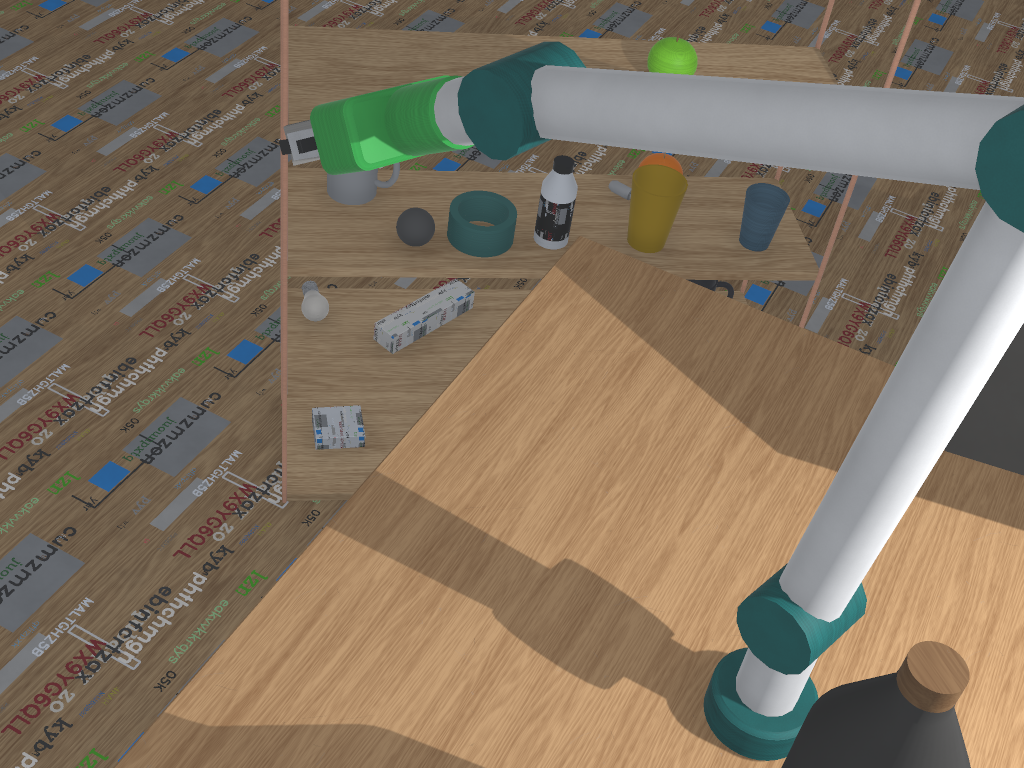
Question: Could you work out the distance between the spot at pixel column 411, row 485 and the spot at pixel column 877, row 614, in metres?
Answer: It's about 0.387 m.

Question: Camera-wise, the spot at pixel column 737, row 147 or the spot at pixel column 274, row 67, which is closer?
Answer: The spot at pixel column 737, row 147 is closer.

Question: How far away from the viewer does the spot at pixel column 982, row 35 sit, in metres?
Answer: Maybe 3.772 m.

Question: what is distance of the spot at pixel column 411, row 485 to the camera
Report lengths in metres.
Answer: I'd estimate 1.093 m.

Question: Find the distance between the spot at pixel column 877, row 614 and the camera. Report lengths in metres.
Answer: About 1.053 m.

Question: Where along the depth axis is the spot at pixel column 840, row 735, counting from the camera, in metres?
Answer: Looks like 0.667 m.

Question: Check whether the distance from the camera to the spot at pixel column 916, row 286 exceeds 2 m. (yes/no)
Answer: yes

